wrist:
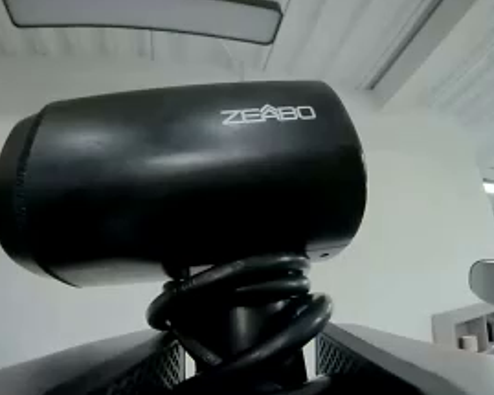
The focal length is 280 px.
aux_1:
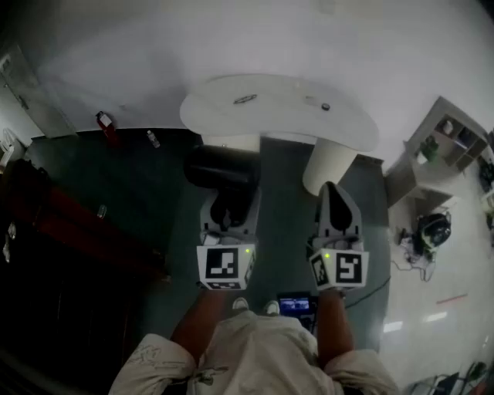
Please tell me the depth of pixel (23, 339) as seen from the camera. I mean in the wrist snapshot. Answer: Its depth is about 34.8 inches.
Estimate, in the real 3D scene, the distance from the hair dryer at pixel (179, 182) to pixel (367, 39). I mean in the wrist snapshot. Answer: ~69.2 inches
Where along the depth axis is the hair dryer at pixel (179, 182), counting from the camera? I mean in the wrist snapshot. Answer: Roughly 3.4 inches from the viewpoint.
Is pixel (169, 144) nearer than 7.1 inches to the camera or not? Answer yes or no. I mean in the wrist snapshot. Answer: yes
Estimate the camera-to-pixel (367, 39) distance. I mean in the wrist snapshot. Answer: Roughly 55.0 inches.
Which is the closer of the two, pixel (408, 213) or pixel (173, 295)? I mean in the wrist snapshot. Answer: Closer: pixel (173, 295)
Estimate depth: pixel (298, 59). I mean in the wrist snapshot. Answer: Looks like 61.9 inches.
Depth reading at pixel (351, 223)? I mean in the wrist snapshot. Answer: 3.7 inches from the camera.
